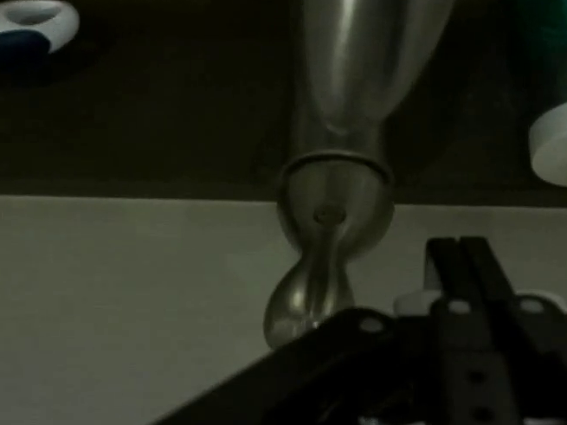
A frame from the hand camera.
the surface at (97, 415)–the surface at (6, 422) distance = 4.8 cm.
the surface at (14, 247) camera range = 39.3 cm.
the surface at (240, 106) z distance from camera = 40.1 cm.
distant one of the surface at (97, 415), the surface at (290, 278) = The surface at (97, 415).
